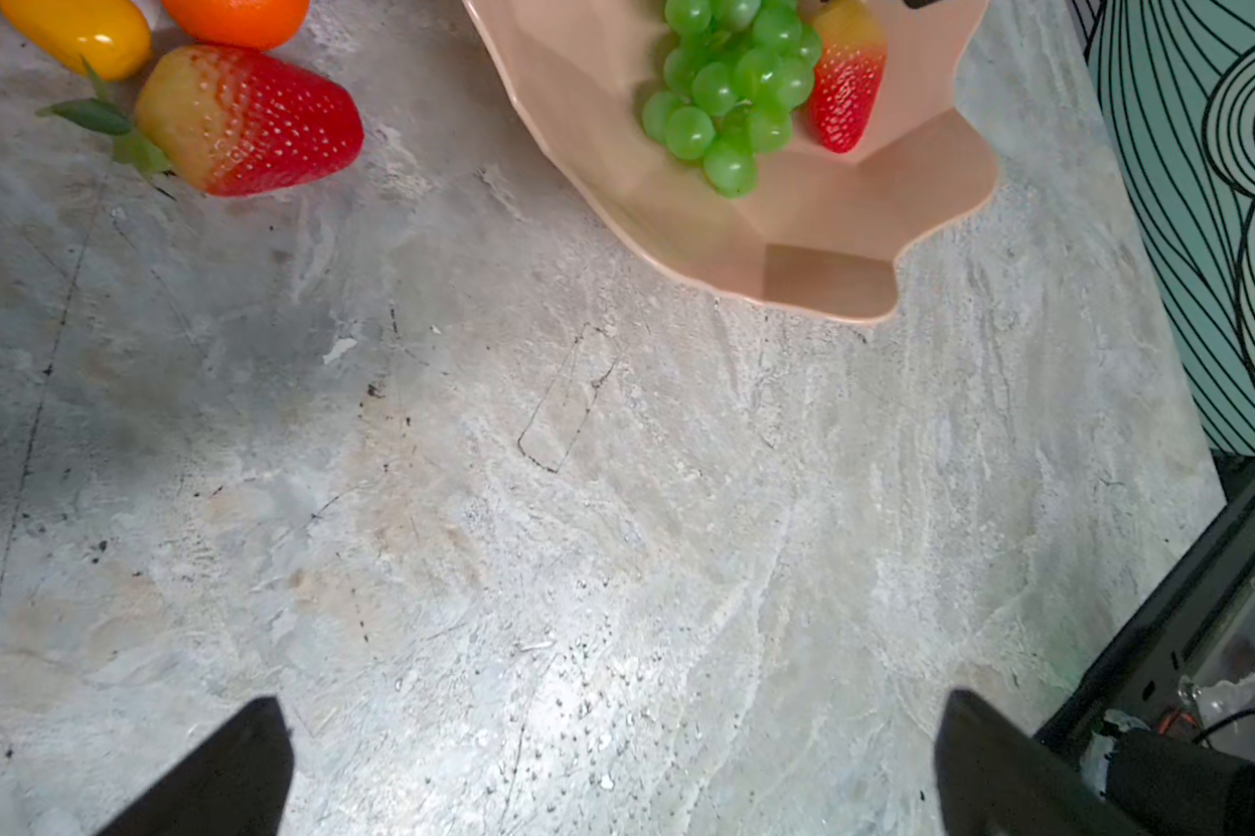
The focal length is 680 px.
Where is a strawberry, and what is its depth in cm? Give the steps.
Location: (251, 126)
Endpoints: (185, 180), (228, 48)
Apparent size = sqrt((228 - 185)**2 + (180 - 48)**2) = 139 px
Real size ~ 3.7 cm
Distance from the camera = focal length * real size / apparent size = 680 * 3.7 / 139 = 18.1 cm
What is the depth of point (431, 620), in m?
0.221
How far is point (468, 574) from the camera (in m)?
0.228
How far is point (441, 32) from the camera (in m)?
0.250
